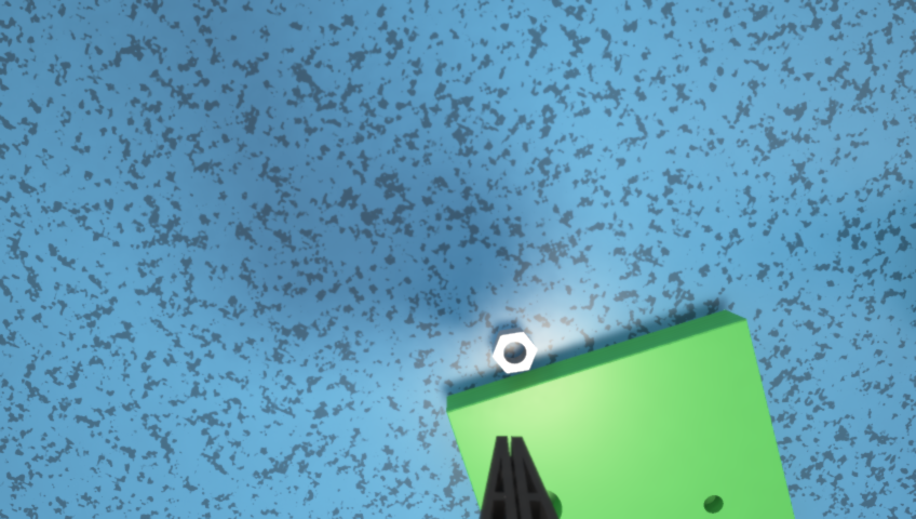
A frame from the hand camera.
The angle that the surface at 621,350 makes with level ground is 90°.
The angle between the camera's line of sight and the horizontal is 82°.
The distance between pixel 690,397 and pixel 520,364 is 7 centimeters.
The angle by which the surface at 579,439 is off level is 0°.
